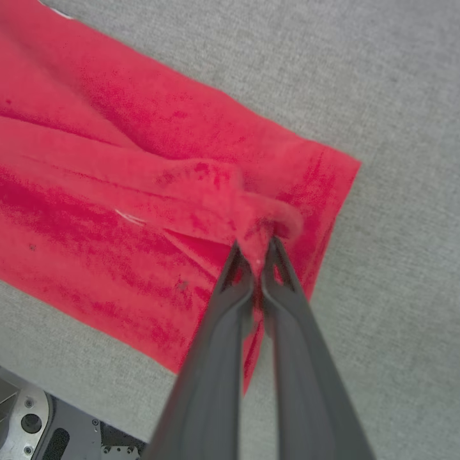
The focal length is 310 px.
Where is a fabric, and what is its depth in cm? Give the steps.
Pixel: (79, 168)
Edge pixels: (11, 284), (129, 48)
Span in the image = √((129 − 11)² + (284 − 48)²) = 264 px
Actual span ≈ 13.2 cm
Depth = focal length × actual span / span in the image = 310 × 13.2 / 264 = 15.5 cm
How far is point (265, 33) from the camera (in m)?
0.144
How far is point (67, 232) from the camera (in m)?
0.152
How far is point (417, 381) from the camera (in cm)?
15.0
